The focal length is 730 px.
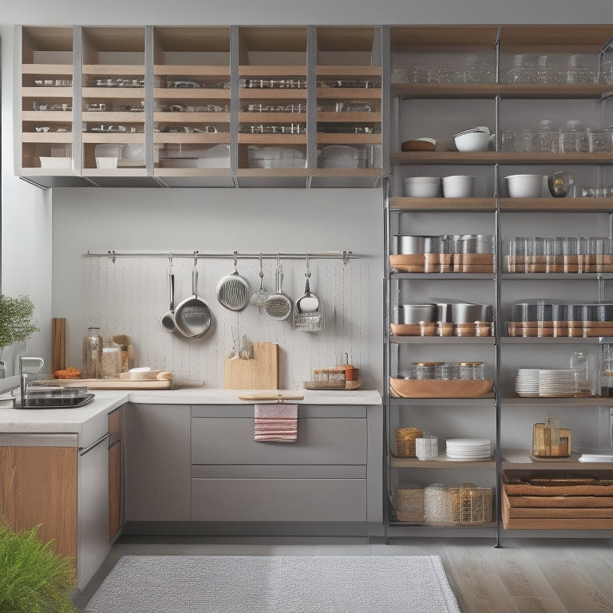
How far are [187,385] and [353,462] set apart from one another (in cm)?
112

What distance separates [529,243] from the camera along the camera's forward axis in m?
3.94

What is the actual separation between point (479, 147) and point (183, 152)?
161 cm

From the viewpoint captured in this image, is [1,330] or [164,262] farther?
[164,262]

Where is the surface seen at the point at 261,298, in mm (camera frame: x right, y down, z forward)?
(-267, -50, 4301)

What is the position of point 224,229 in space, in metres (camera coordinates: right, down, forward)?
(-0.49, -0.46, 4.38)

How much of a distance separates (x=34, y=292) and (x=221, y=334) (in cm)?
109

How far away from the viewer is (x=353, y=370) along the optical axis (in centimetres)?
419

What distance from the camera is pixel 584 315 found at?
3904mm

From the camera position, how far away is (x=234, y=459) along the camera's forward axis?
385cm

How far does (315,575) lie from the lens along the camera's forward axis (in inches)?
133

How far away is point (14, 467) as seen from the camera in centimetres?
295

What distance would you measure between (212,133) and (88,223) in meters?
1.02

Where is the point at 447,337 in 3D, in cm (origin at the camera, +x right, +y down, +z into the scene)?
(75, 16, 389)

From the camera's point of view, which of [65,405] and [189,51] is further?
[189,51]

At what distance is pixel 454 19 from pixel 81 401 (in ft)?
9.16

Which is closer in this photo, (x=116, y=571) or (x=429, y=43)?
(x=116, y=571)

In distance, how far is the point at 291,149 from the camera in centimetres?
394

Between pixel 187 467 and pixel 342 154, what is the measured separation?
187cm

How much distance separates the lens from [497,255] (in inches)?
152

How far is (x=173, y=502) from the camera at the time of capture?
151 inches
